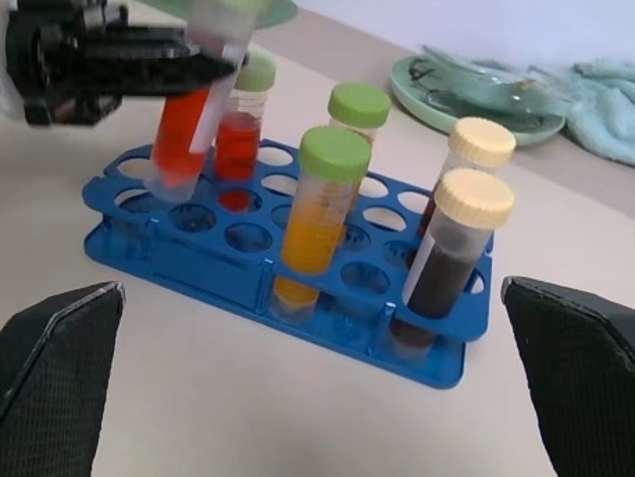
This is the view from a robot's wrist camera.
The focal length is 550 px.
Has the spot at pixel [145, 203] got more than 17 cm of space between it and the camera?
yep
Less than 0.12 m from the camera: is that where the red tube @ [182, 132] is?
nope
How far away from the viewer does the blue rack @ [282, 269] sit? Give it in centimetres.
29.3
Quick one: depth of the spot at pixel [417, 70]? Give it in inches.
25.9
